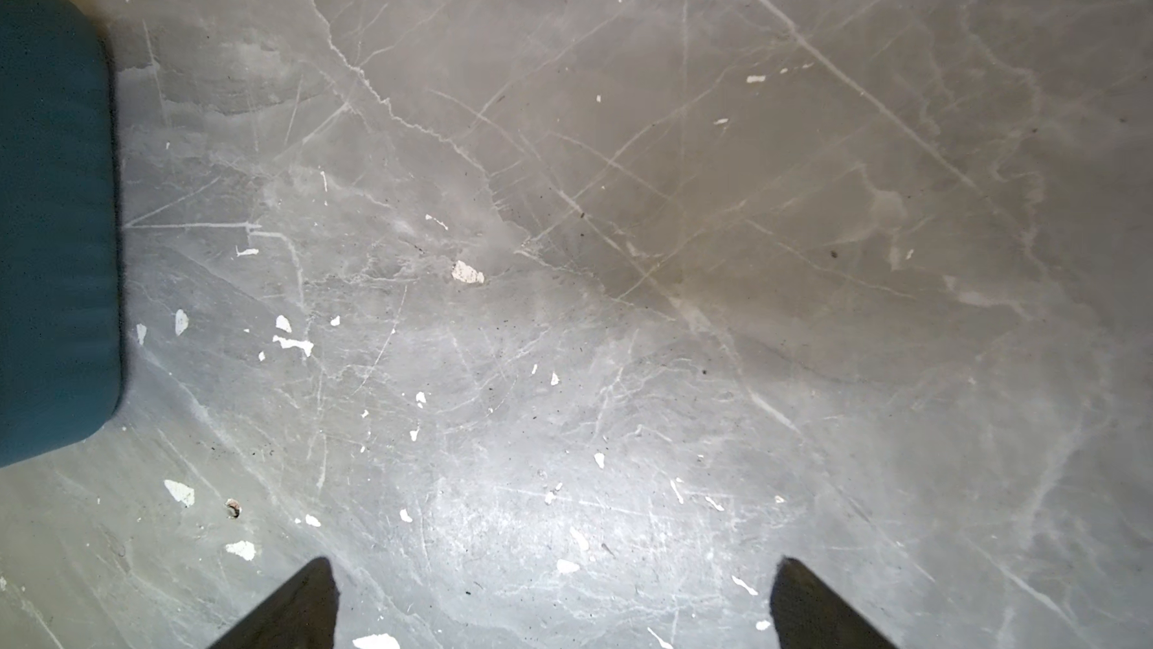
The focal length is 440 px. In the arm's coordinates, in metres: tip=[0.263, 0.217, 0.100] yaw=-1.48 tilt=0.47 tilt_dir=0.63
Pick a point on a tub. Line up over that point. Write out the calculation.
Tub: pixel (37, 226)
Going straight down, the gripper lands at: (602, 447)
Offset right in the image ≈ -0.253 m
Offset up in the image ≈ 0.087 m
Image right, in the arm's axes = (cos(yaw), sin(yaw)) = (cos(-1.48), sin(-1.48)) = (0.091, -0.996)
Image up, in the arm's axes = (-sin(yaw), cos(yaw)) = (0.996, 0.091)
Move = offset right × image right + offset up × image up = -0.253 × (0.091, -0.996) + 0.087 × (0.996, 0.091) = (0.064, 0.260) m
New position = tip + move = (0.263, 0.217) + (0.064, 0.260) = (0.327, 0.477) m
Distance to move = √(0.064² + 0.260²) = 0.268 m
Already lined up (within 0.02 m)? 0.268 ≥ 0.02, so no
